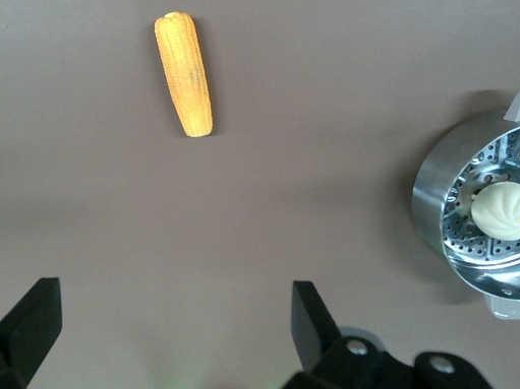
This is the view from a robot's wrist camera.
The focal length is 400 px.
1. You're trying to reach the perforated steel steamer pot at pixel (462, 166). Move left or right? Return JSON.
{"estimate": "right"}
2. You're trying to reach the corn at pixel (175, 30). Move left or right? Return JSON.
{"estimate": "left"}
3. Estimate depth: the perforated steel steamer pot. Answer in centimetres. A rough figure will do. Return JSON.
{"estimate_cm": 46}
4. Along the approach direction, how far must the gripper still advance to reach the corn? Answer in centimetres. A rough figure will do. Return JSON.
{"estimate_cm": 32}
